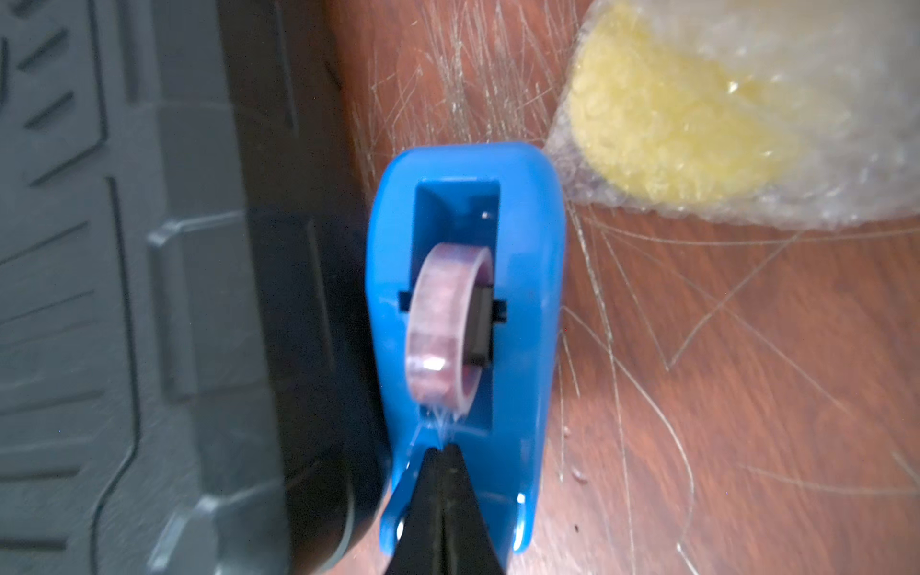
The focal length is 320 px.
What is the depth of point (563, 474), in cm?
11.9
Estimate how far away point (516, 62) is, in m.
0.125
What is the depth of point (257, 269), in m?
0.079
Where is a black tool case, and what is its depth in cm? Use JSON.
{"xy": [193, 434], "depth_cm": 7.4}
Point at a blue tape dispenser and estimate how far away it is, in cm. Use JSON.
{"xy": [467, 198], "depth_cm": 9.3}
